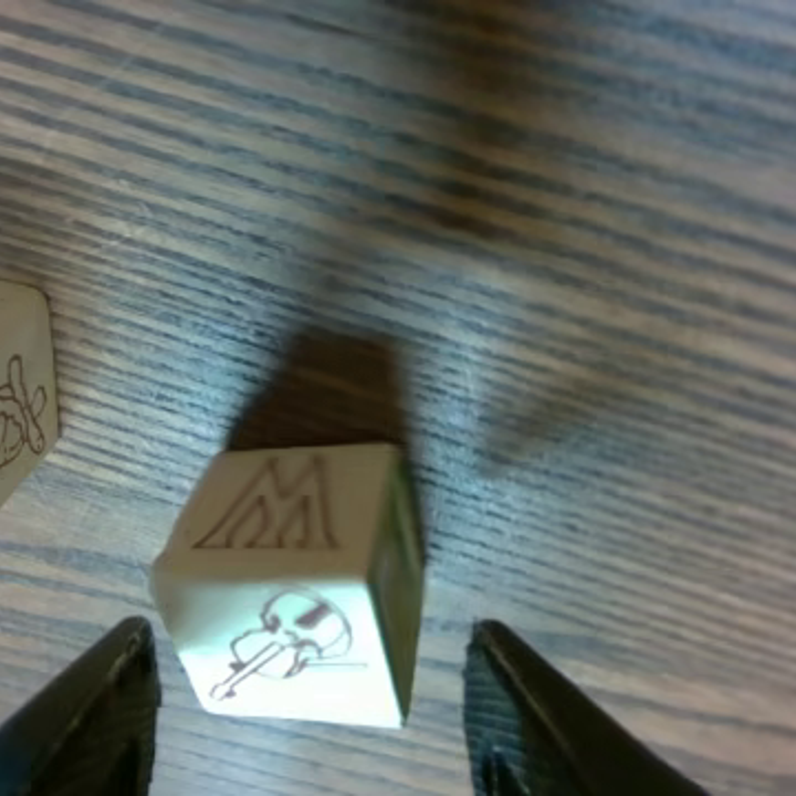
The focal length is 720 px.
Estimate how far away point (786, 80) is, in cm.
7.6
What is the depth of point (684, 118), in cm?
8.0
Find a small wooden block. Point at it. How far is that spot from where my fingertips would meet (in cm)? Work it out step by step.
Where the fingertips would meet: at (306, 658), depth ≈ 9.5 cm
Small wooden block: at (286, 571), depth ≈ 8.9 cm
Forward = object depth - fingertip depth = 8.9 - 9.5 = -0.6 cm
Right of the fingertips ≈ -0.2 cm
Down from the fingertips ≈ -1.3 cm
Total distance = √(forward² + right² + down²) = √((-0.6)² + (-0.2)² + (-1.3)²) = 1.4 cm
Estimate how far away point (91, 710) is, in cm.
6.9
